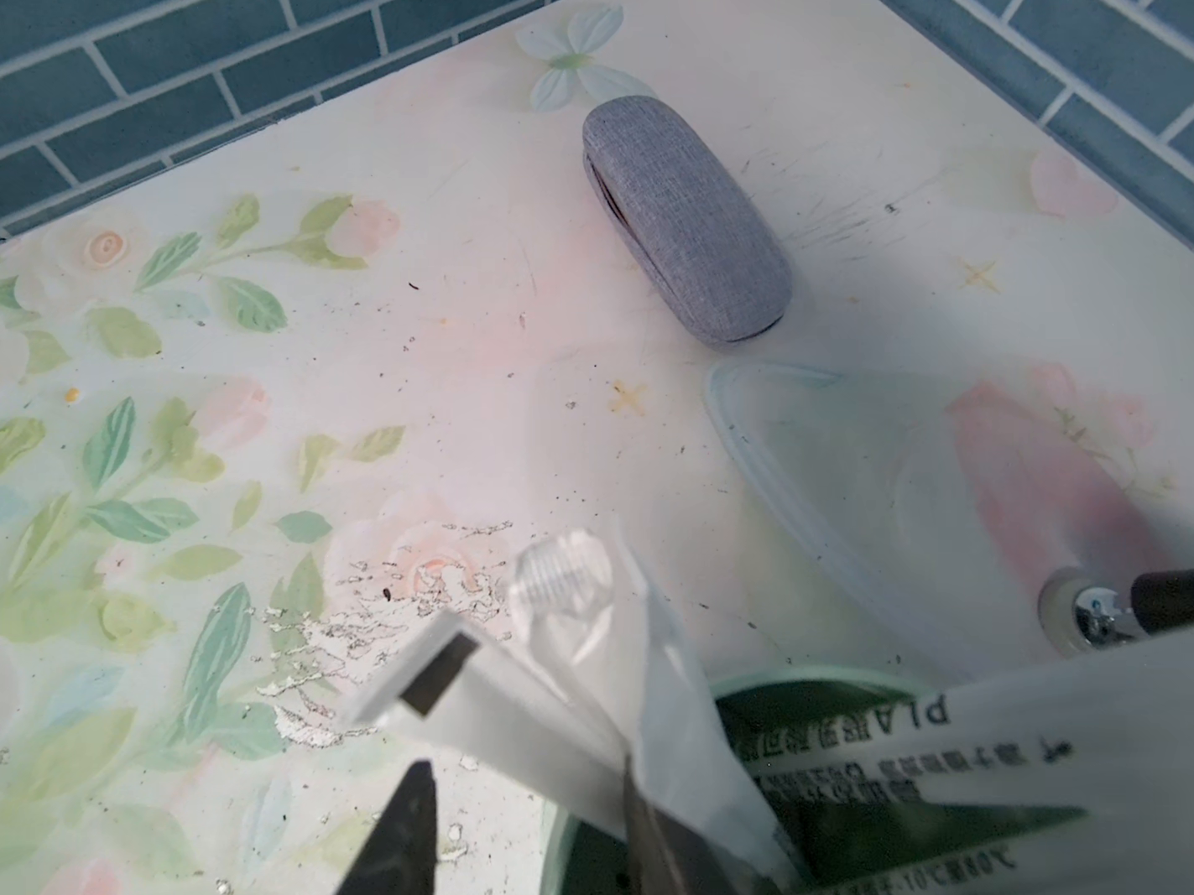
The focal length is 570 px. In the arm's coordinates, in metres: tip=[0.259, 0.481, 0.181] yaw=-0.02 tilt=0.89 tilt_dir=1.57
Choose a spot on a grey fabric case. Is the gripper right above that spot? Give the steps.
Grey fabric case: at (690, 224)
Where the gripper would land: (519, 782)
Gap right in the image ≈ 0.085 m
Gap up in the image ≈ 0.238 m
Image right, in the arm's axes = (cos(yaw), sin(yaw)) = (cos(-0.02), sin(-0.02)) = (1.000, -0.020)
Image up, in the arm's axes = (-sin(yaw), cos(yaw)) = (0.020, 1.000)
Move = gap right × image right + gap up × image up = 0.085 × (1.000, -0.020) + 0.238 × (0.020, 1.000) = (0.090, 0.236) m
Goal = tip + move = (0.259, 0.481) + (0.090, 0.236) = (0.349, 0.717) m
Length of the move = √(0.090² + 0.236²) = 0.253 m
Lined up (within 0.02 m)? 0.253 ≥ 0.02, so no
